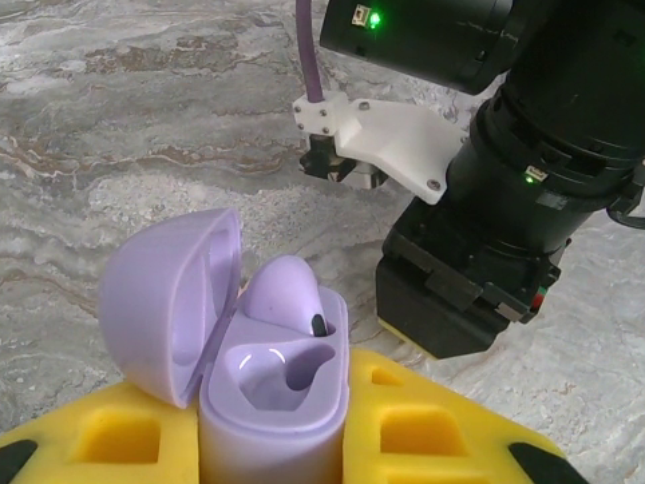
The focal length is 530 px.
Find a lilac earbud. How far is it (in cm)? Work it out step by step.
Pixel: (280, 296)
Endpoints: (250, 281), (321, 301)
Span in the image = √((321 - 250)² + (301 - 281)²) = 74 px
Real span ≈ 1.2 cm
Depth = focal length × real span / span in the image = 530 × 1.2 / 74 = 8.6 cm
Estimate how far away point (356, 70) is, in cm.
43.2
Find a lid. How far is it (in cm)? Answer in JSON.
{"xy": [170, 282], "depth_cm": 6.8}
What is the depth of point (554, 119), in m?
0.169
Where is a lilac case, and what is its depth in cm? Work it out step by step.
Pixel: (179, 330)
Endpoints: (114, 360), (348, 360)
Span in the image = 348 - 114 = 234 px
Real span ≈ 3.4 cm
Depth = focal length × real span / span in the image = 530 × 3.4 / 234 = 7.7 cm
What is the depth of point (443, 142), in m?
0.224
